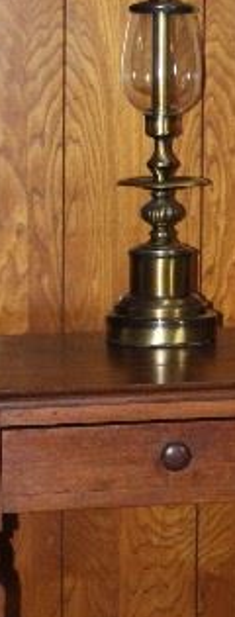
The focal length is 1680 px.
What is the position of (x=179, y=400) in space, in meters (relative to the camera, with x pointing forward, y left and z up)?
(1.82, -0.07, -0.10)

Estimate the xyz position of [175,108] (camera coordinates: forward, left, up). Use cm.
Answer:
(205, -7, 24)

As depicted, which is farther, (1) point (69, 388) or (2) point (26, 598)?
(2) point (26, 598)

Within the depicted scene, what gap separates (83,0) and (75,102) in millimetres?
134

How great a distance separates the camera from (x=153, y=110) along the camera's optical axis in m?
2.03

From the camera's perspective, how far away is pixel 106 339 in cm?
209

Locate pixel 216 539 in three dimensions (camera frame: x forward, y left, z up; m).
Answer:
(2.36, -0.14, -0.32)

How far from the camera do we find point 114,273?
89.6 inches

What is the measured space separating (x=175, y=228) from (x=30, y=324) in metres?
0.23

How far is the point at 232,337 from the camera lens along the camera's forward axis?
2.13m

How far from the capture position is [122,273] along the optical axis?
2279 millimetres

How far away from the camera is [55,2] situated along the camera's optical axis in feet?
7.22

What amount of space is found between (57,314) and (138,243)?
14 cm

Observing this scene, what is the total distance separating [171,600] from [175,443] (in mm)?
586

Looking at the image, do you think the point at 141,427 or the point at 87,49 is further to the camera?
the point at 87,49

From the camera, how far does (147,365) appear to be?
6.34ft

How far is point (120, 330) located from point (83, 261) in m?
0.26

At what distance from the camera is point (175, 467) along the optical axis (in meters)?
1.84

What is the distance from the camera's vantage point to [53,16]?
2.20m

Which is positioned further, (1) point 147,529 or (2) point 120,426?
(1) point 147,529

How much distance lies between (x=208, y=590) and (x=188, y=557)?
0.06 m
